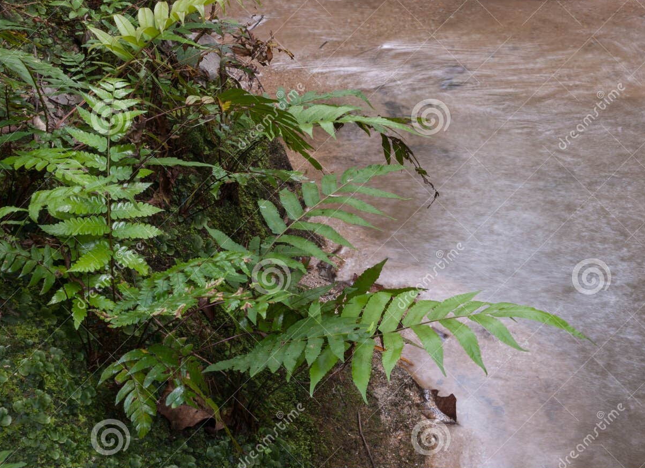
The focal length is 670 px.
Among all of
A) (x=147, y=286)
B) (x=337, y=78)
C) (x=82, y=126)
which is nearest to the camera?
(x=147, y=286)

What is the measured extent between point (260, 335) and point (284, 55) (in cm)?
473

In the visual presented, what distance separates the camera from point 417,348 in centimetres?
407

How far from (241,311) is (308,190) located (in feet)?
2.04

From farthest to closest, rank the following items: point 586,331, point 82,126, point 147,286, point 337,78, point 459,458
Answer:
point 337,78 → point 586,331 → point 459,458 → point 82,126 → point 147,286

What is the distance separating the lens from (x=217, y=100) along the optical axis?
123 inches

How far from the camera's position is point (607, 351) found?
400 cm

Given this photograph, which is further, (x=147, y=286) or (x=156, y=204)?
(x=156, y=204)

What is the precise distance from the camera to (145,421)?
2348 mm

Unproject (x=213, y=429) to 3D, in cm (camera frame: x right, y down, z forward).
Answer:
(-45, 81, 282)

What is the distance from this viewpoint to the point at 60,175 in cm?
234

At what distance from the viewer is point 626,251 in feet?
15.2

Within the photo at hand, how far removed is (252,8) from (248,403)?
225 inches

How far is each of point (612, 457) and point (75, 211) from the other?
286 cm

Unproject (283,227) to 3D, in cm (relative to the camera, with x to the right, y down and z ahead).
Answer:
(-17, -3, 294)

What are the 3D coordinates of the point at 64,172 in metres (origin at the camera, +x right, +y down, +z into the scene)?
(-0.89, -0.21, 2.35)

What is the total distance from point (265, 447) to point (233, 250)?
2.82 feet

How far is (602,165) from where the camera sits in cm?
535

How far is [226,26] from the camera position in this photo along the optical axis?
3919mm

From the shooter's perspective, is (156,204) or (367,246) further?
(367,246)

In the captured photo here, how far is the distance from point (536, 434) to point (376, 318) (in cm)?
160

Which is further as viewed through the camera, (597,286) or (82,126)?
(597,286)

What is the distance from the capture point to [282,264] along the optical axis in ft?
9.02
